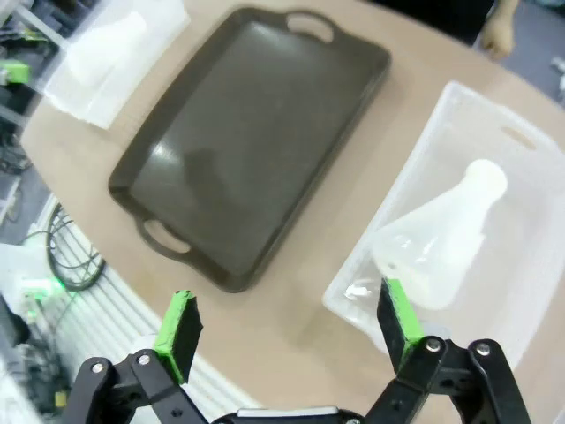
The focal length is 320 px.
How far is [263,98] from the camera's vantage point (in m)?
0.435

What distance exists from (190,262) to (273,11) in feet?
1.316

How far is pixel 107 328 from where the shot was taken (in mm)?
594

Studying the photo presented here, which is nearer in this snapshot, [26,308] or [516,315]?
[516,315]

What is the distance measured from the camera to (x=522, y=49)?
1.089m

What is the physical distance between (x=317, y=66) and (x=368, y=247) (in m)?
0.281

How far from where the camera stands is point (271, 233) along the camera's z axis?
1.304 feet

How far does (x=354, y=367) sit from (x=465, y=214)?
8.52 inches

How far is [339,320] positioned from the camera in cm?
36.3

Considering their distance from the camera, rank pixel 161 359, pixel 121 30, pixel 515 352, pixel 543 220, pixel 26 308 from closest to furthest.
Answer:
1. pixel 161 359
2. pixel 515 352
3. pixel 543 220
4. pixel 121 30
5. pixel 26 308

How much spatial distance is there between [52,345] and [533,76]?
2.074 meters

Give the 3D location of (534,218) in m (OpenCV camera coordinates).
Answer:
(0.331, -0.003, 0.329)

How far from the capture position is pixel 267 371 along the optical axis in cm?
37.0

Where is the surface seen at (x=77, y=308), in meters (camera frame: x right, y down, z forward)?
(-0.481, 0.206, 0.618)

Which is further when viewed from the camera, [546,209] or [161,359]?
[546,209]

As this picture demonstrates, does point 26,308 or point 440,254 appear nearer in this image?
point 440,254

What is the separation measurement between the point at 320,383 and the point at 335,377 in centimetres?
2.0

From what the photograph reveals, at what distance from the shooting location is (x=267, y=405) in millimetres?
361

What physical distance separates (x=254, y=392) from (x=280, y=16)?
0.548m

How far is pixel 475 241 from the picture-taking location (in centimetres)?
29.6

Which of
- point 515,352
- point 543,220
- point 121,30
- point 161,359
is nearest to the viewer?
point 161,359

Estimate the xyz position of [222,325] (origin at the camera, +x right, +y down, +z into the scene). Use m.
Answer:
(-0.078, 0.136, 0.393)

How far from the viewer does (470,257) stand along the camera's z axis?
28.9 centimetres
